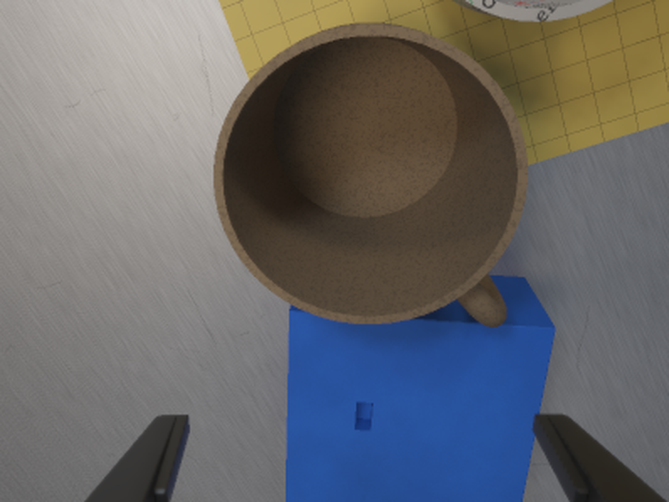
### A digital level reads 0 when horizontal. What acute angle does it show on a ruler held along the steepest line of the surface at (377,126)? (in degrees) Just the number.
0

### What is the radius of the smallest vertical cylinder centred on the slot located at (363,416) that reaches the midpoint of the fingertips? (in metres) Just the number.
0.093

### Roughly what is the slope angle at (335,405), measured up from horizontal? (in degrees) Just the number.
0

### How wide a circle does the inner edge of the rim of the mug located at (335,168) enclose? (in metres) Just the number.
0.092

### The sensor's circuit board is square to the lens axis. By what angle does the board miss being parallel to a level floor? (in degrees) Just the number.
23

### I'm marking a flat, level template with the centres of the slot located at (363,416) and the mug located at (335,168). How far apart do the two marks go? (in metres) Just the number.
0.120

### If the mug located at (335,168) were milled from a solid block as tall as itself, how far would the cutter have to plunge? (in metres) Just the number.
0.085

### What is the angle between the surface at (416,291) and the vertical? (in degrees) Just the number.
1

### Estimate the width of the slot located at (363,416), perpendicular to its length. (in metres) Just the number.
0.007

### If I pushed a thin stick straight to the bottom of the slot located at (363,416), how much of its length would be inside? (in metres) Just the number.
0.008

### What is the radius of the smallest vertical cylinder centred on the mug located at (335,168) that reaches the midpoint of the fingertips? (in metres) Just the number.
0.028

